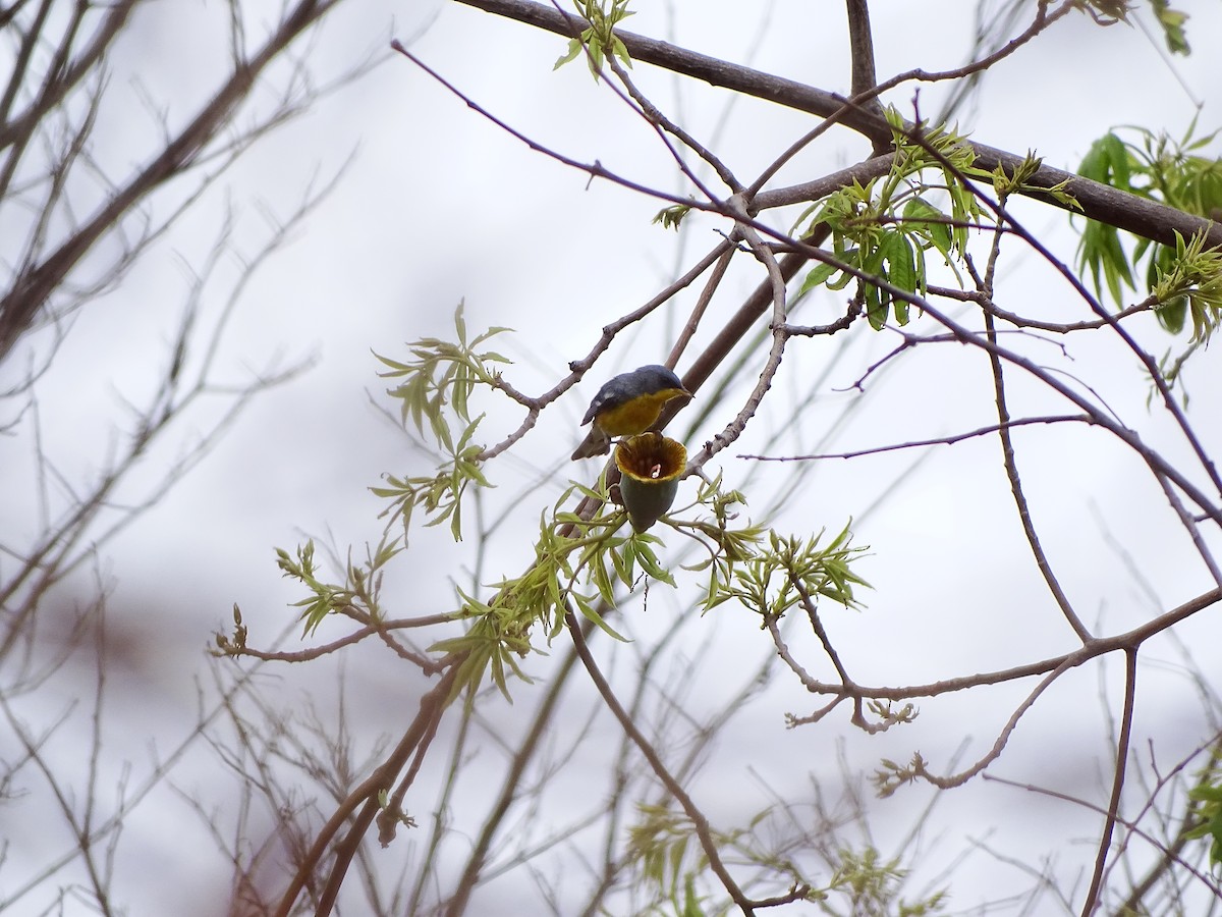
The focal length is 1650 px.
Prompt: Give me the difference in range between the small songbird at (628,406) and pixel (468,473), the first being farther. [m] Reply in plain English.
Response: by 0.221 m

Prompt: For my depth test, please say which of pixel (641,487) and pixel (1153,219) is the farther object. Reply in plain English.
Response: It's pixel (1153,219).

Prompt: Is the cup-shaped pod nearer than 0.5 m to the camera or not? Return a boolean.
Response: False

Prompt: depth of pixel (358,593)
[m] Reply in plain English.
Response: I'd estimate 1.141 m.

